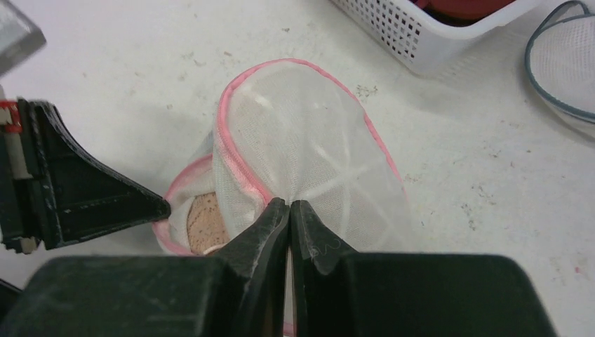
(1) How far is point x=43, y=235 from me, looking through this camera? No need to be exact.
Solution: Around 8 inches.
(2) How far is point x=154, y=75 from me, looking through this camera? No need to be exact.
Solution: Around 16 inches.
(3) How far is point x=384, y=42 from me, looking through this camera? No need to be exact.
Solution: Around 16 inches.
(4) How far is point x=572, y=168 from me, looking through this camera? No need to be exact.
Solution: Around 13 inches.
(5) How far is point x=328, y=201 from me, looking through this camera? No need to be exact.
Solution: Around 6 inches.
